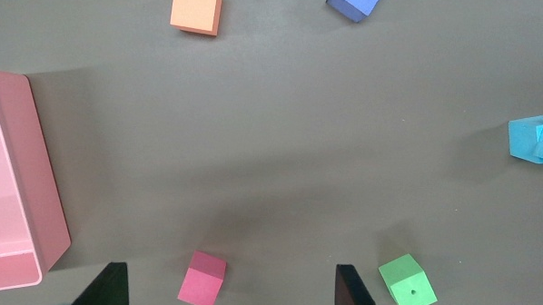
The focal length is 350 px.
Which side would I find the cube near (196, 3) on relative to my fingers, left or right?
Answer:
left
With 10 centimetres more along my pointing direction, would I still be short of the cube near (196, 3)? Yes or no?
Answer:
yes
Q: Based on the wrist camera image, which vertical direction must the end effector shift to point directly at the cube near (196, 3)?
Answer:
up
